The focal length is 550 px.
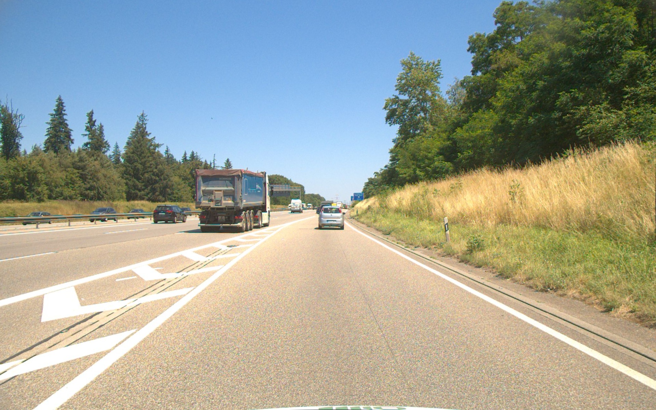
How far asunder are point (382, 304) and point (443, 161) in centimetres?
3729

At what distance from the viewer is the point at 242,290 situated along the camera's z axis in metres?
9.42

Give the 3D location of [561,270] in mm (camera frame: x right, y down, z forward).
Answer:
(4343, 1239, 10485)

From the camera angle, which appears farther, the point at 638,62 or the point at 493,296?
the point at 638,62

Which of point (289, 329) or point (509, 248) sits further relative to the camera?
point (509, 248)

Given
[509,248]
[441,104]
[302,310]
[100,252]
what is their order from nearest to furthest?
1. [302,310]
2. [509,248]
3. [100,252]
4. [441,104]

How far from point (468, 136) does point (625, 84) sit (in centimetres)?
1683

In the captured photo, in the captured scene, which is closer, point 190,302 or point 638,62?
point 190,302

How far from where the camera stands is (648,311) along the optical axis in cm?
724

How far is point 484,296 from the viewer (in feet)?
29.8

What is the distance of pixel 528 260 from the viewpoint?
11.9 meters

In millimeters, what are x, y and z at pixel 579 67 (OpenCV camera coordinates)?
(11755, -6116, 26371)

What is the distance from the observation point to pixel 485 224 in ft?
61.7

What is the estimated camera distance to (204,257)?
1520 centimetres

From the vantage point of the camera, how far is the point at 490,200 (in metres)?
19.8

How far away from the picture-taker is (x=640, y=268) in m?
8.68

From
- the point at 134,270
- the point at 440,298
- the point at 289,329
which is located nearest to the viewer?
the point at 289,329

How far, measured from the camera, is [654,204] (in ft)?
38.5

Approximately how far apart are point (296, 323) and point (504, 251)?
8.31 m

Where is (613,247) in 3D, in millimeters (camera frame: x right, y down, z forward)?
(5192, 809, 10238)

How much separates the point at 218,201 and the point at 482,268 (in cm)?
1839

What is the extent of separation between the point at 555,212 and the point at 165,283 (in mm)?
10146

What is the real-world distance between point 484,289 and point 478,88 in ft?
128
